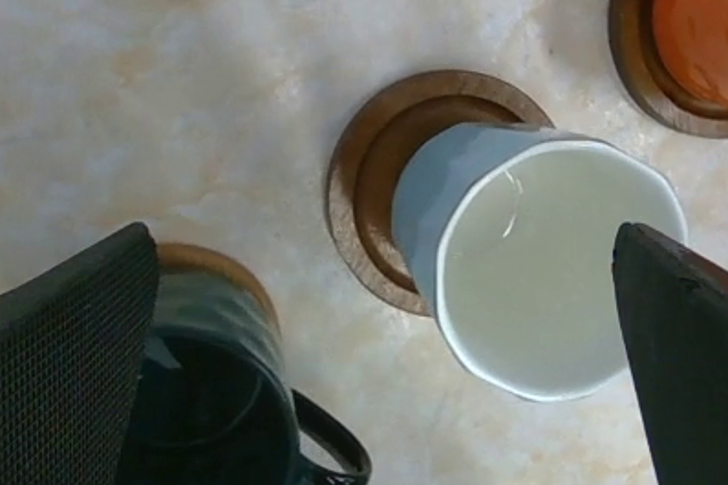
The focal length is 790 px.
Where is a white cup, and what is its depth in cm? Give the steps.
Location: (518, 196)
Endpoints: (469, 371), (575, 134)
Size in pixels = sqrt((575 - 469)^2 + (371 - 134)^2) = 260 px
Physical size ≈ 7.8 cm
Depth = focal length * physical size / size in pixels = 790 * 7.8 / 260 = 23.7 cm
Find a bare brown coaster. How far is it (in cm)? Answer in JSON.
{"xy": [443, 97], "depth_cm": 33.9}
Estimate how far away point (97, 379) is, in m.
0.117
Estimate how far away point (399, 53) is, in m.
0.343
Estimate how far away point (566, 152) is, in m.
0.238
